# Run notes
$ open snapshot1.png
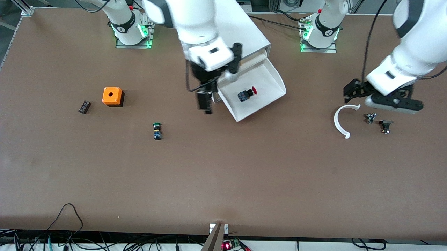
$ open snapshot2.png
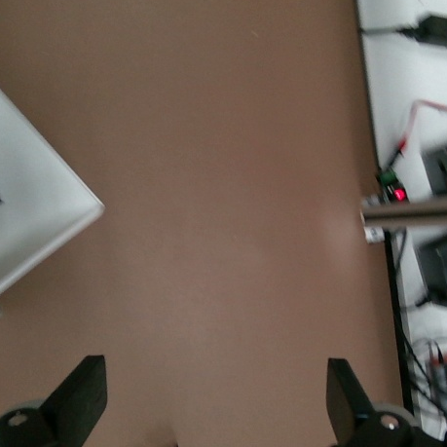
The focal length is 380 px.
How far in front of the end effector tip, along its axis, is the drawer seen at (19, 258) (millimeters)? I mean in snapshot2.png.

187 mm

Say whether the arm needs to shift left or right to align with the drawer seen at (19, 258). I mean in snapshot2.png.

left

